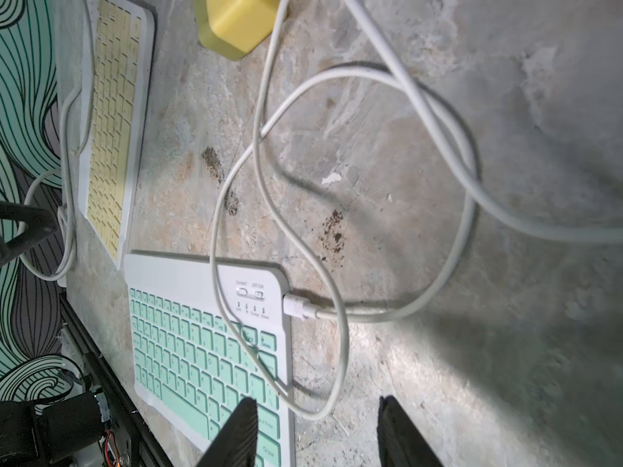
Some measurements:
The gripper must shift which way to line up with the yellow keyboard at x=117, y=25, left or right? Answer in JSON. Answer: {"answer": "left"}
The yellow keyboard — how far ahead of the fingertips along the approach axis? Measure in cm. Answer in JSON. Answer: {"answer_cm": 26.8}
